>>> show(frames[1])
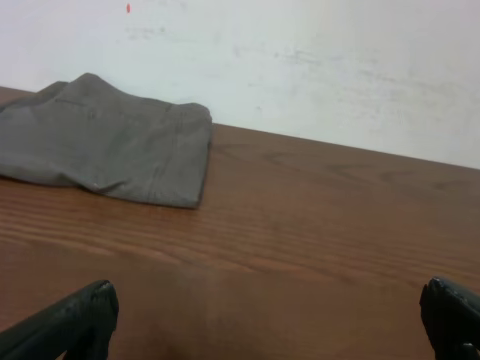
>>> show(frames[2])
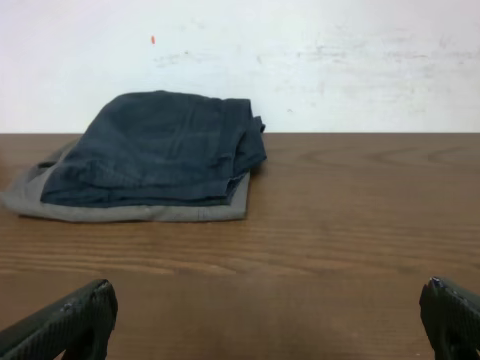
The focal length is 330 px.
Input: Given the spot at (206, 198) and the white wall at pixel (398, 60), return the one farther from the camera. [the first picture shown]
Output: white wall at pixel (398, 60)
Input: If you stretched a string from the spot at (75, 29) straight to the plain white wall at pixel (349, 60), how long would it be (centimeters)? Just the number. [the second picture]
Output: 45.6
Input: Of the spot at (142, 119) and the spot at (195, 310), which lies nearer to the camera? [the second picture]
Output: spot at (195, 310)
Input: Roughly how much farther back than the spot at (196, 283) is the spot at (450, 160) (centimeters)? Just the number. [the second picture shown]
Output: 16.9
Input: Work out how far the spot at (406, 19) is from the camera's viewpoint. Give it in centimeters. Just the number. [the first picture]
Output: 49.4
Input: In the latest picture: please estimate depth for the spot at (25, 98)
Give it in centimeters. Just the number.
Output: 63.5
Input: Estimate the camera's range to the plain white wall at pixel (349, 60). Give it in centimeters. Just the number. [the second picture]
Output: 52.7
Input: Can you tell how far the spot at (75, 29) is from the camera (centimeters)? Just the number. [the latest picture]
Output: 55.8
